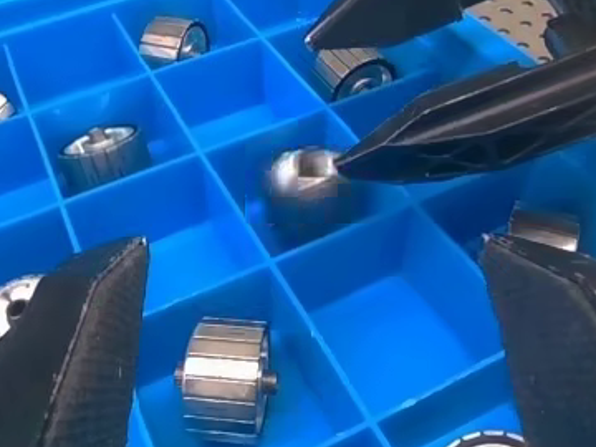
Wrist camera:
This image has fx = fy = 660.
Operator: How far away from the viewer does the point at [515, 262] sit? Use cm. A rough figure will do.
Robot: 10 cm
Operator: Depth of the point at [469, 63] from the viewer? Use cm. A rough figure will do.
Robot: 24 cm
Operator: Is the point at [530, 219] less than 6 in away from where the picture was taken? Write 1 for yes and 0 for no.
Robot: 0
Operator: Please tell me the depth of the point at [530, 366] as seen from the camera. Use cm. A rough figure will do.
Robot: 9 cm
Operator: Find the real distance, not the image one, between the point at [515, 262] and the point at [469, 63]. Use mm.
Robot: 165 mm
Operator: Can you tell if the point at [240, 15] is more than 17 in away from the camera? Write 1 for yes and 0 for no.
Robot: 0
